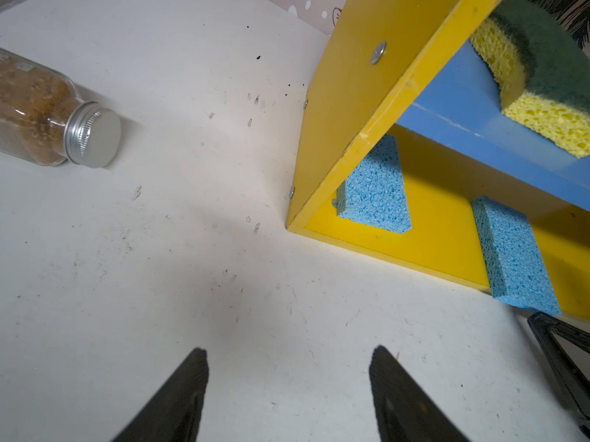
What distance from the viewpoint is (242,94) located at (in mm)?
281

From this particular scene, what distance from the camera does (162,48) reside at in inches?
10.51

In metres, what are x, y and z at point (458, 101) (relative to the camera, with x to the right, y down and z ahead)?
(0.084, -0.058, 0.131)

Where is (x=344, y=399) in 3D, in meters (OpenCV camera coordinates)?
(0.036, 0.123, 0.189)

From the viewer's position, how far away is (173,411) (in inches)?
2.66

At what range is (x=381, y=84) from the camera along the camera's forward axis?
120mm

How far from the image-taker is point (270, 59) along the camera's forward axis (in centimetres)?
32.7

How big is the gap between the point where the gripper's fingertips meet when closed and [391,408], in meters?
0.04

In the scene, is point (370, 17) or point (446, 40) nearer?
point (446, 40)

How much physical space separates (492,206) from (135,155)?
39.6 cm

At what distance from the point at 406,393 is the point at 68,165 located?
0.25 metres

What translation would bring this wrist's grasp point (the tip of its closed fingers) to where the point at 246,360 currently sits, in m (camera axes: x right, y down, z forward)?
(-0.031, 0.042, 0.080)

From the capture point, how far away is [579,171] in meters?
0.15

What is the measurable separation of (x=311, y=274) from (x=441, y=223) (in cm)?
17.4

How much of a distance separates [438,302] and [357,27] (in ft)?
0.81

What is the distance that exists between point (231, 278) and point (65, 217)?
0.12 m

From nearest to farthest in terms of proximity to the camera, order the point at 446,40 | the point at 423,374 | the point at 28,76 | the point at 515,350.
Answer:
the point at 446,40
the point at 28,76
the point at 423,374
the point at 515,350

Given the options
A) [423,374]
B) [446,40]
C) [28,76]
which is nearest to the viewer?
[446,40]

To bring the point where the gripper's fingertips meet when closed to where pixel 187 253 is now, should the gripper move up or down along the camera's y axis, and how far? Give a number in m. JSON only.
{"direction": "up", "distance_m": 0.025}

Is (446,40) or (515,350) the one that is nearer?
(446,40)

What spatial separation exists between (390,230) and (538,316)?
0.565 ft

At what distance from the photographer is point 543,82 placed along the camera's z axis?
0.423 feet

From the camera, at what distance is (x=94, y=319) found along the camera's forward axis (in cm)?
15.4

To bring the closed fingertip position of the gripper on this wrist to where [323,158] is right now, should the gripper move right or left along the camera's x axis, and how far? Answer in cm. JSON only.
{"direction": "right", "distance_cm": 2.4}

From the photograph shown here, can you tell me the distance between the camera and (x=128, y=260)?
17.4 centimetres

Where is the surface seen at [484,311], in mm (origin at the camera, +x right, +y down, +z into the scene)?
(204, 91, 277)

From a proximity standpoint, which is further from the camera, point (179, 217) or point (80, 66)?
point (80, 66)
